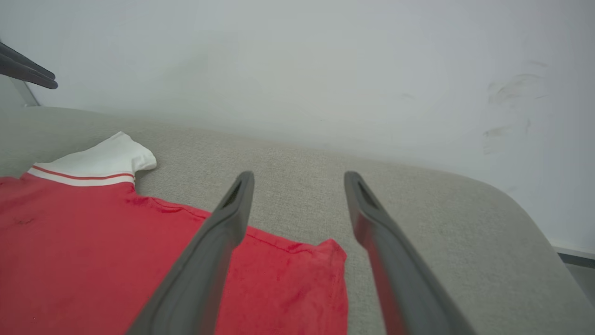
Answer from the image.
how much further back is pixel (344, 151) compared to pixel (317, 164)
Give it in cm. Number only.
21.3

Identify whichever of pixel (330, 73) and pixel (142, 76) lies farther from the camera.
pixel (142, 76)

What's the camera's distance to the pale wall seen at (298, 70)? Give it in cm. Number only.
49.0

